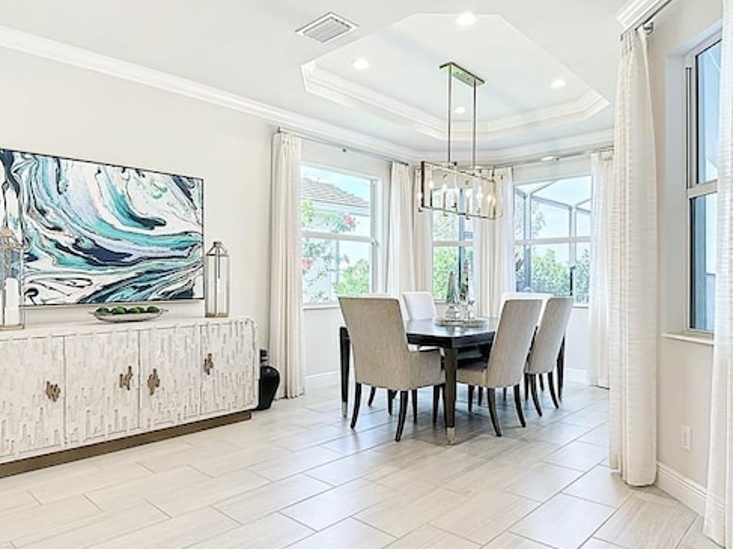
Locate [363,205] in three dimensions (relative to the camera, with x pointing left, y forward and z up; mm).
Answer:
(40, 6320, 821)

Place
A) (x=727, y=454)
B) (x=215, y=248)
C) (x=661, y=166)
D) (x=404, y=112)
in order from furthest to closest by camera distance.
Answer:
(x=404, y=112)
(x=215, y=248)
(x=661, y=166)
(x=727, y=454)

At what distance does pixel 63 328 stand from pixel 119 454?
89 centimetres

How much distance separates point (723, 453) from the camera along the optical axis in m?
2.29

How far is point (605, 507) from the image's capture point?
8.80 ft

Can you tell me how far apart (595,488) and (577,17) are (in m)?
2.72

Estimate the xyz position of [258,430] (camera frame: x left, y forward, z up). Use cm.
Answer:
(82, 398, -117)

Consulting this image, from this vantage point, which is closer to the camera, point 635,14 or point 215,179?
point 635,14

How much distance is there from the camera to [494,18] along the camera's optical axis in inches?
141

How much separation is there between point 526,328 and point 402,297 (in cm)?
198

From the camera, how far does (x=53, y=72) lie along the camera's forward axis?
11.8ft

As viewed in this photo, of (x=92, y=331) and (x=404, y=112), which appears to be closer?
(x=92, y=331)

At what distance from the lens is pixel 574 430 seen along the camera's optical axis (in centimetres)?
404

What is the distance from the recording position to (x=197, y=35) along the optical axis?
347cm

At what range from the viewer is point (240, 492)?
2820 millimetres

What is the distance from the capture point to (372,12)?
10.3ft

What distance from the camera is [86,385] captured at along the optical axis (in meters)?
3.31

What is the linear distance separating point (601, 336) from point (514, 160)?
2312 mm

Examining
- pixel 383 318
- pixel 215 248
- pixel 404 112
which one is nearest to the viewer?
pixel 383 318

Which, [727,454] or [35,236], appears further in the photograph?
[35,236]

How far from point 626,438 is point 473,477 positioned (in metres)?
0.88

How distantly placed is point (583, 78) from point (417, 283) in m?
3.10

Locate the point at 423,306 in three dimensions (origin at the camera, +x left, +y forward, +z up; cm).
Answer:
(-60, 561, -33)
